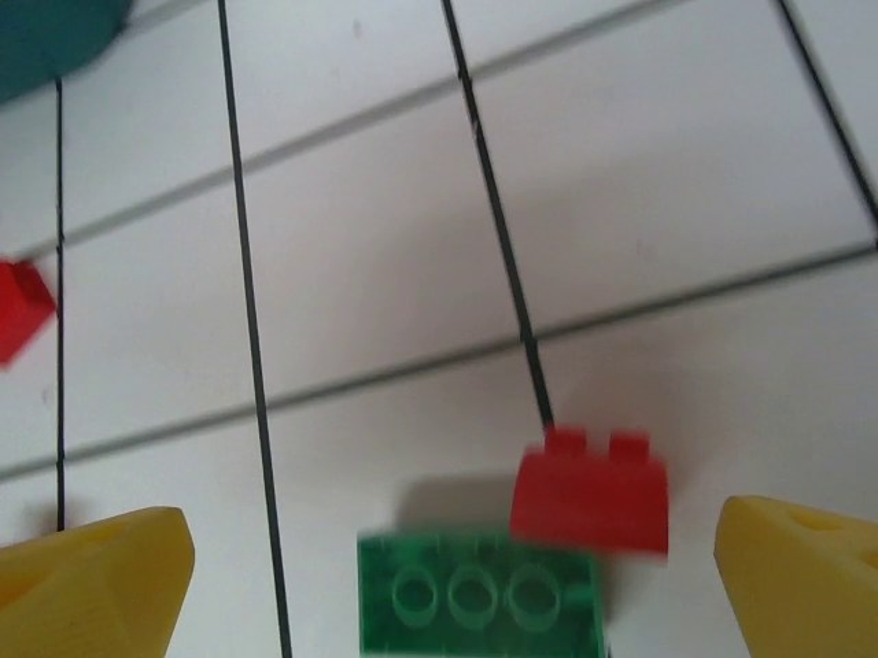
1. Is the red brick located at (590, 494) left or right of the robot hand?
Right, I think.
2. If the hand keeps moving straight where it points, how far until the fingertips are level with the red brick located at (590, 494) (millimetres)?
Close to 23 mm.
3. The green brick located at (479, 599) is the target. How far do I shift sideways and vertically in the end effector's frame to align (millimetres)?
Shift 9 mm to the right and 53 mm down.
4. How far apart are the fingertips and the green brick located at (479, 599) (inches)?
Around 2.4 in, I'd say.
